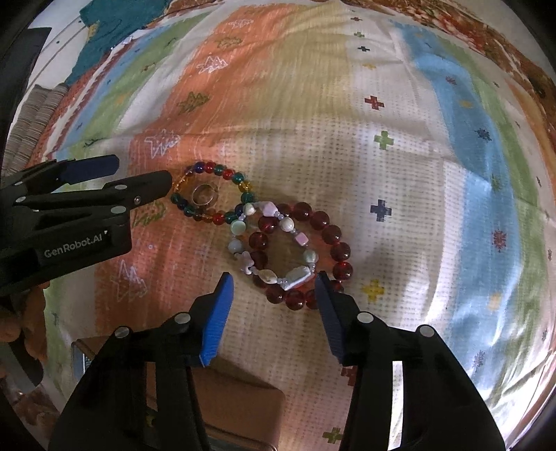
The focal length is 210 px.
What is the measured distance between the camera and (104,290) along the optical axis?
0.14 metres

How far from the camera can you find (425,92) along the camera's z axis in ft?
0.53

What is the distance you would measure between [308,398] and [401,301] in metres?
0.09

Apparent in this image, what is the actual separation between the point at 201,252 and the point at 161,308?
0.06m

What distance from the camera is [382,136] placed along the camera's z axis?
14.2cm

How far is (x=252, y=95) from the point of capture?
0.17 m

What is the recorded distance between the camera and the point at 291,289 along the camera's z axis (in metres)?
0.13

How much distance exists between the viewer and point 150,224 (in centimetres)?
15.9

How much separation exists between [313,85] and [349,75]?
0.04 metres

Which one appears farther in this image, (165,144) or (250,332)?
(165,144)

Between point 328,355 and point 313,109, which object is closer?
point 328,355

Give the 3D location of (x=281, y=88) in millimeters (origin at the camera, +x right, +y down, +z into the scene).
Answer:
(4, -133, 174)

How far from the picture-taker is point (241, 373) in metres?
0.13

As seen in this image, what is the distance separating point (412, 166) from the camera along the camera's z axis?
0.14 meters

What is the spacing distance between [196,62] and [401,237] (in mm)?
307

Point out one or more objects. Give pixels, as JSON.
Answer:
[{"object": "dark red bead bracelet", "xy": [326, 228]}, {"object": "pale shell bracelet", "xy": [274, 275]}, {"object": "multicolour bead bracelet", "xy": [240, 180]}, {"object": "small metal ring", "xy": [204, 194]}]

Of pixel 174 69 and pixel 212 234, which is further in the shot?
pixel 174 69

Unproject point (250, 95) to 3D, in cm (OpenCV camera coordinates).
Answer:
(-2.6, -12.5, 17.5)
